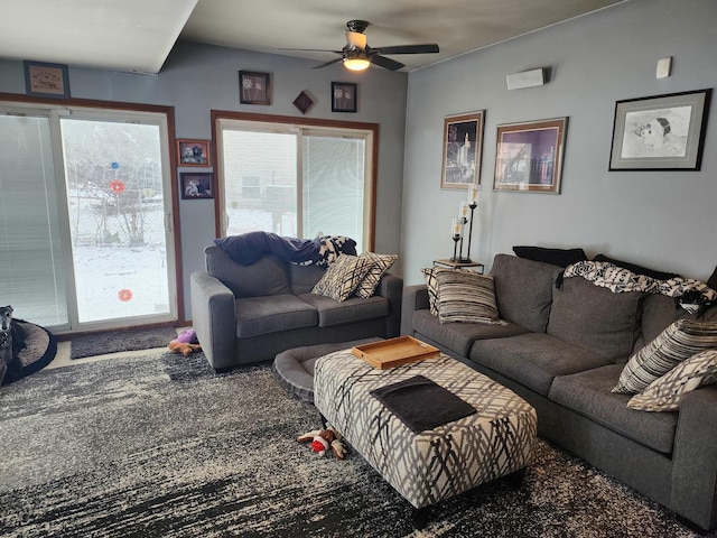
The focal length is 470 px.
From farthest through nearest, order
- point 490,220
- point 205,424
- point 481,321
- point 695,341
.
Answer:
1. point 490,220
2. point 481,321
3. point 205,424
4. point 695,341

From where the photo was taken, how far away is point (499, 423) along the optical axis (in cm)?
205

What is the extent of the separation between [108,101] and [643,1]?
412 centimetres

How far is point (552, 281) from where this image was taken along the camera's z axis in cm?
333

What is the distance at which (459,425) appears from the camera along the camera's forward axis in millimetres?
1988

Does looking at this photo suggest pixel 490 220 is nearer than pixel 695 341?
No

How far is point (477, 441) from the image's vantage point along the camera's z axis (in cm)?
198

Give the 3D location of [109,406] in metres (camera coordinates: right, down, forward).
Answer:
(-1.57, 0.86, 2.94)

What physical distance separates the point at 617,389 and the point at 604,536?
687 millimetres

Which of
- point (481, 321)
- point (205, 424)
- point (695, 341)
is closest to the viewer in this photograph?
point (695, 341)

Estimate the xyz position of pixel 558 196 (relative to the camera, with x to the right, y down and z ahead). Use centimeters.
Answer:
(159, -57, 372)

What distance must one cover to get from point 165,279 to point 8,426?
204cm

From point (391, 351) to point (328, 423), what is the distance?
538mm

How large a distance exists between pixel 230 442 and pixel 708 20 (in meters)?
3.63

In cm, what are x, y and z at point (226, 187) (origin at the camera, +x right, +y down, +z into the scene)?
(-131, -81, 465)

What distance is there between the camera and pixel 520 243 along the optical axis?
4082 millimetres

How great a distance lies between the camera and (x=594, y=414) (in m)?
2.31

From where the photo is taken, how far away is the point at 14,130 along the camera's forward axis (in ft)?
12.4

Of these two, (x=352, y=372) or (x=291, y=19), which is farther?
(x=291, y=19)

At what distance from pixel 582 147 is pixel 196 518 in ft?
11.3

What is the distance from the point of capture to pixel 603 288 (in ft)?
9.78

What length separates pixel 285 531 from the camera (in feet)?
6.37
